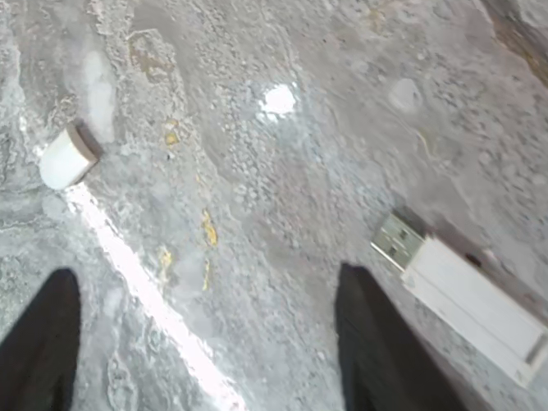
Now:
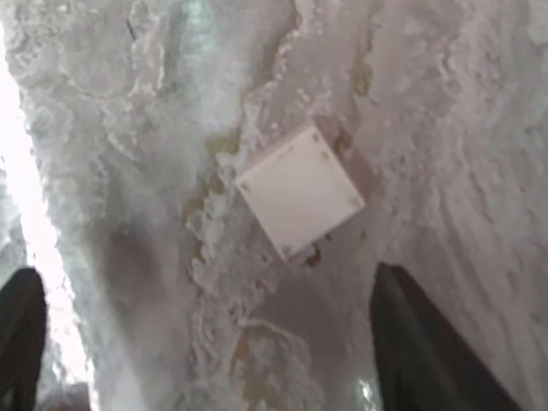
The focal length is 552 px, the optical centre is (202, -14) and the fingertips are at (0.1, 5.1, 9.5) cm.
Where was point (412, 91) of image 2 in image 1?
out of view
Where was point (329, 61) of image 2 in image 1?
out of view
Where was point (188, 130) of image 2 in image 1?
out of view
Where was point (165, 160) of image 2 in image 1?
out of view
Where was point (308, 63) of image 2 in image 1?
out of view
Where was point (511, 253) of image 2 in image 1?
out of view
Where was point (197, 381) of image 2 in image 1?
[120, 78]
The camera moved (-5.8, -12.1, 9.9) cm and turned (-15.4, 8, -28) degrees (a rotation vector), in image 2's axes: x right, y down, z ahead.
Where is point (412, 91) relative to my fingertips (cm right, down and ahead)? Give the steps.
Match in image 1: out of view, so can't triangulate
Depth ≈ 10.4 cm
Right of the camera ≈ 4.0 cm
Down from the camera ≈ 1.8 cm
Offset = (right, down, depth) - fingertips = (4.0, 1.8, 10.4) - (0.1, 5.1, 9.5) = (3.9, -3.3, 0.9) cm
If I closed now, would that point be between the fingertips? no
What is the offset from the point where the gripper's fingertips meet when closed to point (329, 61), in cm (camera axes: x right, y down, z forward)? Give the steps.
Match in image 1: out of view, so can't triangulate
Depth ≈ 10.5 cm
Right of the camera = (x - centre x) · depth / focal length = (329 - 202) · 10.5 / 552 = 2.4 cm
Down from the camera = (y - centre y) · depth / focal length = (61 - (-14)) · 10.5 / 552 = 1.4 cm
Offset = (right, down, depth) - fingertips = (2.4, 1.4, 10.5) - (0.1, 5.1, 9.5) = (2.3, -3.7, 1.0) cm
If I closed now, would that point be between the fingertips? no
